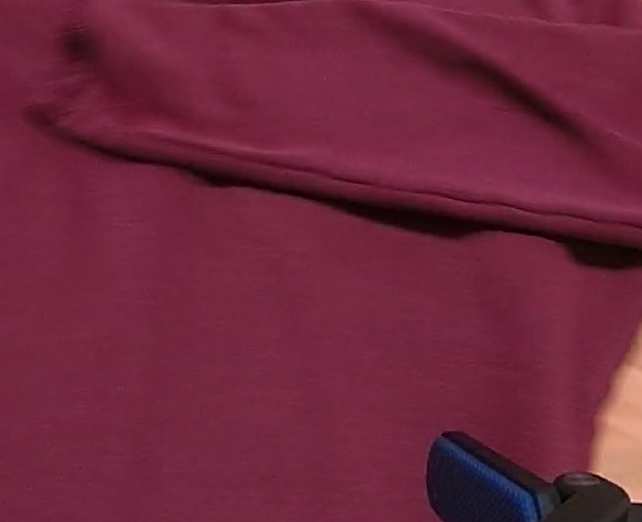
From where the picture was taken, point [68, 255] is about 247 mm away.
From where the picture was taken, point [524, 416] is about 245 mm away.
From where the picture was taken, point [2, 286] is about 233 mm away.
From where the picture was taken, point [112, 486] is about 208 mm away.
